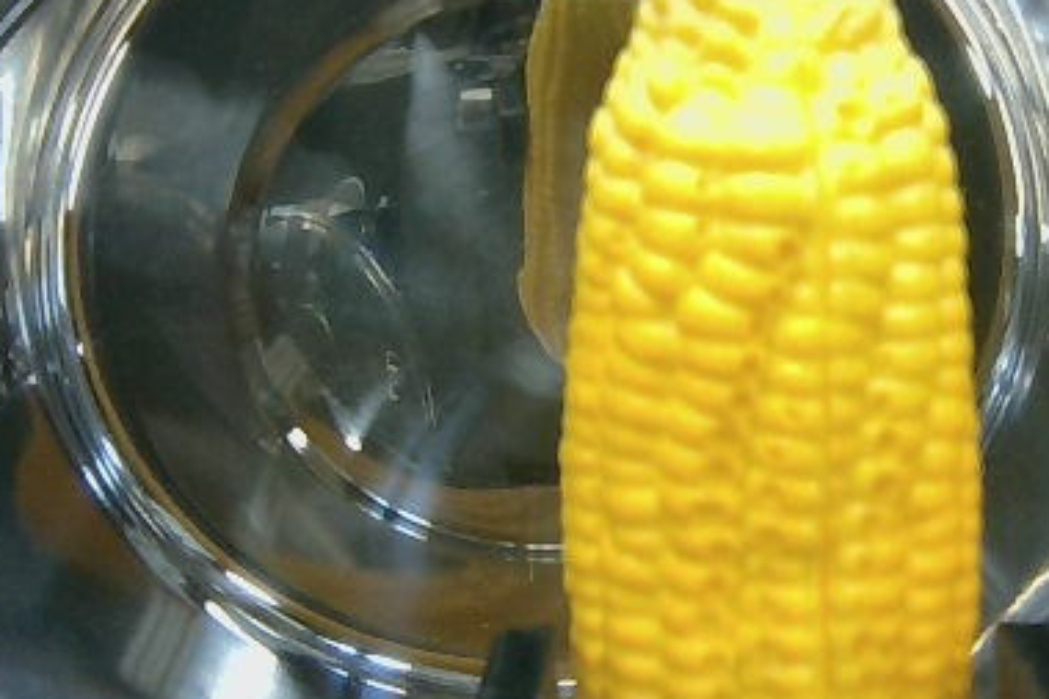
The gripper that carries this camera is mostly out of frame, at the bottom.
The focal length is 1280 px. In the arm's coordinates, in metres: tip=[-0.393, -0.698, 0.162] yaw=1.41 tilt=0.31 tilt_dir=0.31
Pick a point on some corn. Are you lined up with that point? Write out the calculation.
Corn: at (771, 413)
Where the gripper would land: (771, 695)
Error right in the image ≈ -0.002 m
Error up in the image ≈ 0.044 m
Image right, in the arm's axes = (cos(yaw), sin(yaw)) = (cos(1.41), sin(1.41)) = (0.160, 0.987)
Image up, in the arm's axes = (-sin(yaw), cos(yaw)) = (-0.987, 0.160)
Move = error right × image right + error up × image up = -0.002 × (0.160, 0.987) + 0.044 × (-0.987, 0.160) = (-0.044, 0.005) m
New position = tip + move = (-0.393, -0.698) + (-0.044, 0.005) = (-0.437, -0.693) m
Length of the move = √((-0.044)² + 0.005²) = 0.044 m
Lined up (within 0.02 m)? 0.044 ≥ 0.02, so no
